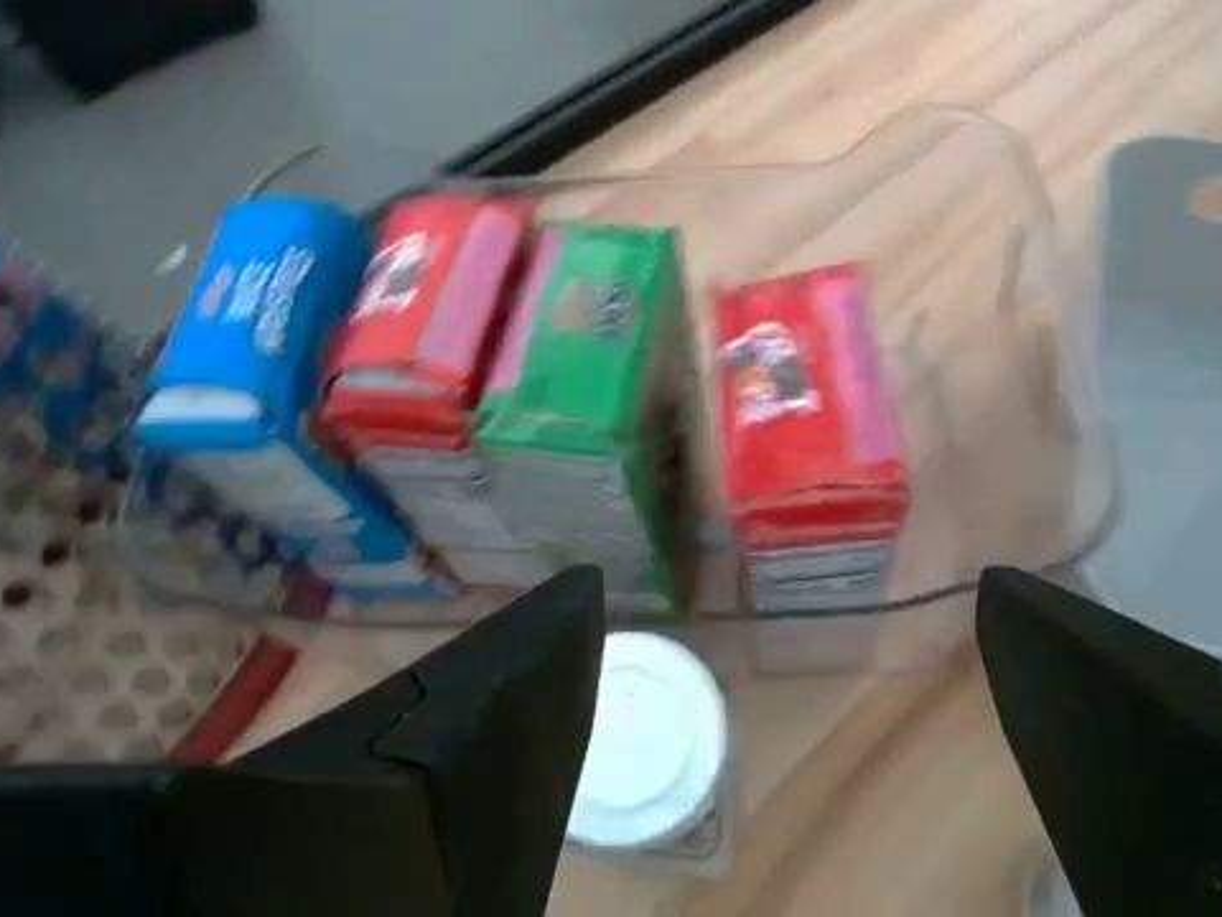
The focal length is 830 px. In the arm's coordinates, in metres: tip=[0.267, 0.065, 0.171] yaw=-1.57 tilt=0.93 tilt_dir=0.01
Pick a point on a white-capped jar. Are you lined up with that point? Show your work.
White-capped jar: at (637, 745)
Spot straight below the gripper: (759, 841)
Gap right in the picture ≈ -0.029 m
Gap up in the picture ≈ 0.003 m
Picture right, in the arm's axes = (cos(yaw), sin(yaw)) = (cos(-1.57), sin(-1.57)) = (0.001, -1.000)
Picture up, in the arm's axes = (-sin(yaw), cos(yaw)) = (1.000, 0.001)
Move = gap right × picture right + gap up × picture up = -0.029 × (0.001, -1.000) + 0.003 × (1.000, 0.001) = (0.003, 0.029) m
Target = tip + move = (0.267, 0.065) + (0.003, 0.029) = (0.270, 0.094) m
Length of the move = √(0.003² + 0.029²) = 0.029 m
Lined up (within 0.02 m)? 0.029 ≥ 0.02, so no
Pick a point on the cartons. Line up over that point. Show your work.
Cartons: at (602, 408)
Spot straight below the gripper: (759, 841)
Gap right in the picture ≈ -0.040 m
Gap up in the picture ≈ 0.075 m
Picture right, in the arm's axes = (cos(yaw), sin(yaw)) = (cos(-1.57), sin(-1.57)) = (0.001, -1.000)
Picture up, in the arm's axes = (-sin(yaw), cos(yaw)) = (1.000, 0.001)
Move = gap right × picture right + gap up × picture up = -0.040 × (0.001, -1.000) + 0.075 × (1.000, 0.001) = (0.075, 0.040) m
Target = tip + move = (0.267, 0.065) + (0.075, 0.040) = (0.342, 0.105) m
Length of the move = √(0.075² + 0.040²) = 0.085 m
Already lined up (within 0.02 m)? 0.085 ≥ 0.02, so no
